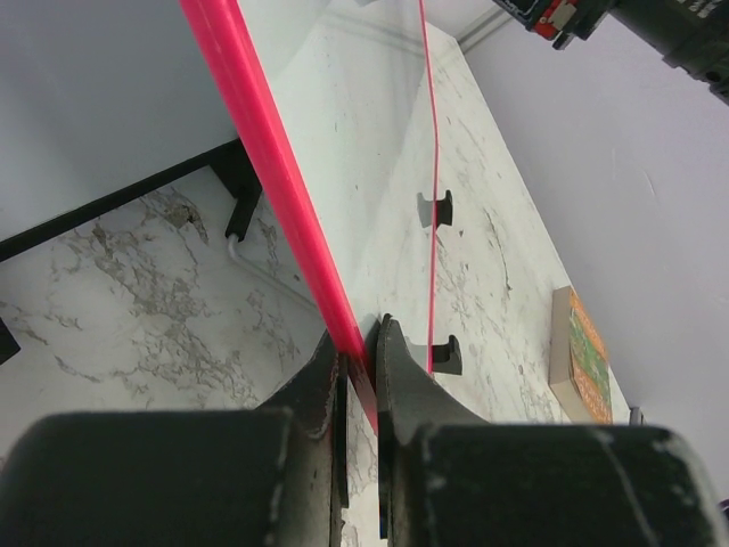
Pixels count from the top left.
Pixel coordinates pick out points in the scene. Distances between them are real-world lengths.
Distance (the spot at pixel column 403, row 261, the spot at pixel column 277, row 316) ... 77 millimetres
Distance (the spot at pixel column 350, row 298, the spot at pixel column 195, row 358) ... 110 millimetres
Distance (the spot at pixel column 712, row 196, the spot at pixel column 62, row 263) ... 823 millimetres
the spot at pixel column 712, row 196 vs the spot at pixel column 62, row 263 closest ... The spot at pixel column 62, row 263
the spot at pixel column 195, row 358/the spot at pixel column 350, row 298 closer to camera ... The spot at pixel column 350, row 298
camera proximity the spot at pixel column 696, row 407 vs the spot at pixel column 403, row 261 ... The spot at pixel column 403, row 261
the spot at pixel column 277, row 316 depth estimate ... 243 millimetres
